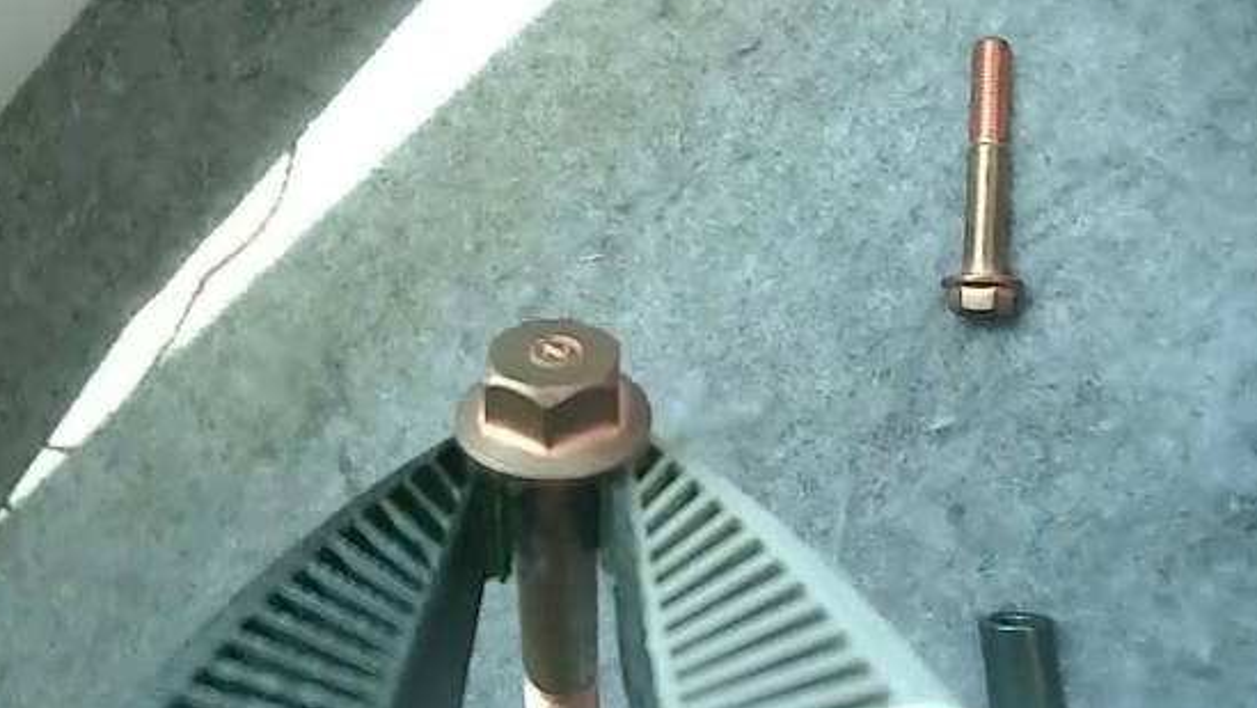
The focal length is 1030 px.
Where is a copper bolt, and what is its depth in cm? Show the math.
Position in the image: (983, 289)
Opposite edges: (983, 40), (983, 315)
Size in pixels = 315 - 40 = 275 px
Real size ≈ 7.5 cm
Depth = focal length · real size / size in pixels = 1030 · 7.5 / 275 = 28.1 cm
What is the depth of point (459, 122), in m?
0.339
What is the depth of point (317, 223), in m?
0.356
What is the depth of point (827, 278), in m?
0.295
